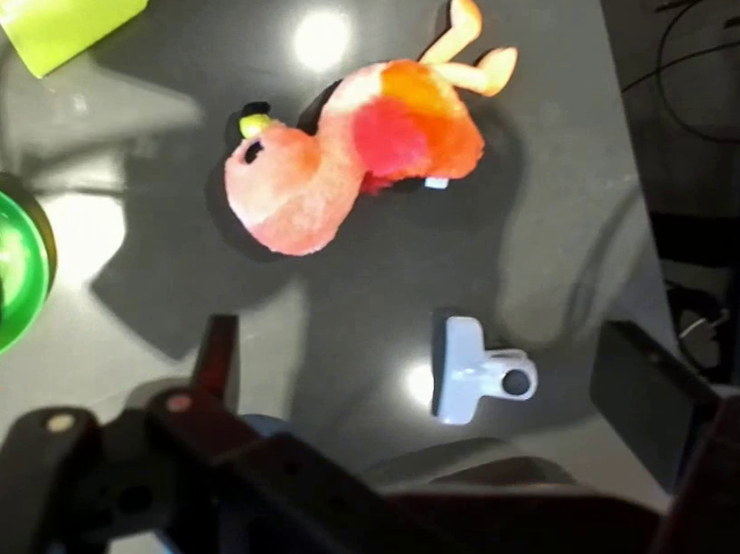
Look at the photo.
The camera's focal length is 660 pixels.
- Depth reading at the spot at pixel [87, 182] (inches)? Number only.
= 17.1
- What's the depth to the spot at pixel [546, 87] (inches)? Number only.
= 21.4
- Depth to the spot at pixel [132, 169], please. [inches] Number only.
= 17.4
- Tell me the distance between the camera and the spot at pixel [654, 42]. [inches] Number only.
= 66.0
